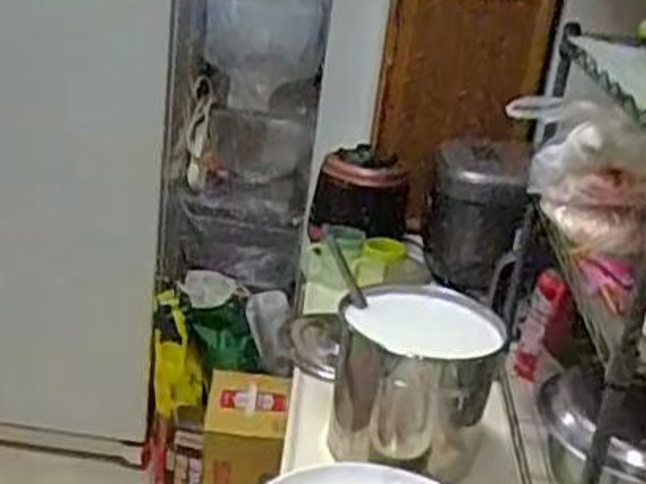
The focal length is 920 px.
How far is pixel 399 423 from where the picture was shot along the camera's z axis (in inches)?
44.86

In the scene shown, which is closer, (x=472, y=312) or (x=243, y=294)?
(x=472, y=312)

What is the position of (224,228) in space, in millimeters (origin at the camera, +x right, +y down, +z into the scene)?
(-267, -36, 2452)

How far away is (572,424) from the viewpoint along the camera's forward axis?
3.278 ft

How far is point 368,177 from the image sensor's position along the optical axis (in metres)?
1.753

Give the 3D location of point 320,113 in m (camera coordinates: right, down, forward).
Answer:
(-0.008, -0.316, 2.268)

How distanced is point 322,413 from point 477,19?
2.778 feet

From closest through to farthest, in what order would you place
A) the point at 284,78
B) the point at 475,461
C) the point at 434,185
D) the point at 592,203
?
the point at 592,203 < the point at 475,461 < the point at 434,185 < the point at 284,78

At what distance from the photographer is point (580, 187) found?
108.2cm

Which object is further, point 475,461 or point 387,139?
point 387,139

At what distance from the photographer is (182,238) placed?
2.497 meters

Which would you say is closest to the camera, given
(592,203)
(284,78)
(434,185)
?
(592,203)

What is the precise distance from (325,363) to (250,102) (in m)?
0.976

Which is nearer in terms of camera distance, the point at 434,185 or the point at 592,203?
the point at 592,203

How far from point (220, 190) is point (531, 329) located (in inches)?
49.76

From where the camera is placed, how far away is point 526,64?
1.830 metres

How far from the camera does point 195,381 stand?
2.289 m

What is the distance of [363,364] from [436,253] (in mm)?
651

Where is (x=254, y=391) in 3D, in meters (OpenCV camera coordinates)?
(-0.136, 0.296, 1.795)

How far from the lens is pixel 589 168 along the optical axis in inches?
43.20

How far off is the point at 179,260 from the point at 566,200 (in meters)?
1.547

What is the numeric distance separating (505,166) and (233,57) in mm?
740

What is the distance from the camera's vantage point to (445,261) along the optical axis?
1723mm
